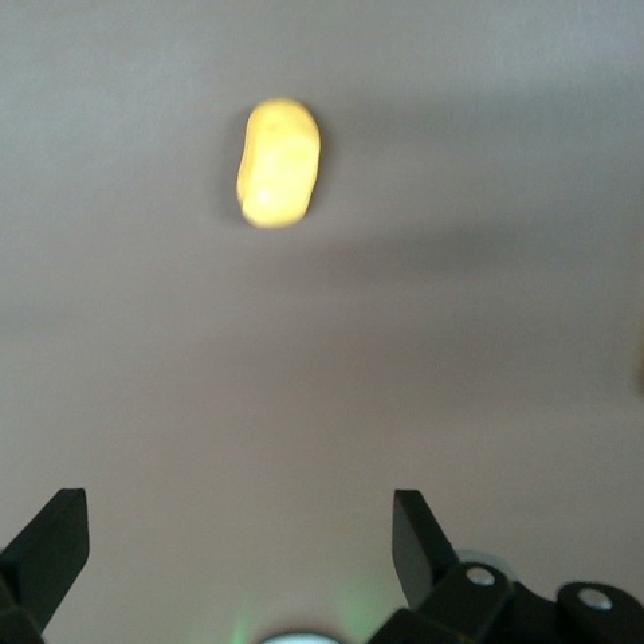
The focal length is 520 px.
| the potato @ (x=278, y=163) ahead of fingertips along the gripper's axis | 21.3 cm |
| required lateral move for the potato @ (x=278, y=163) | Right |
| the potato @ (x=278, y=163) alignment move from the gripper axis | 1.3 cm right, then 15.9 cm up |
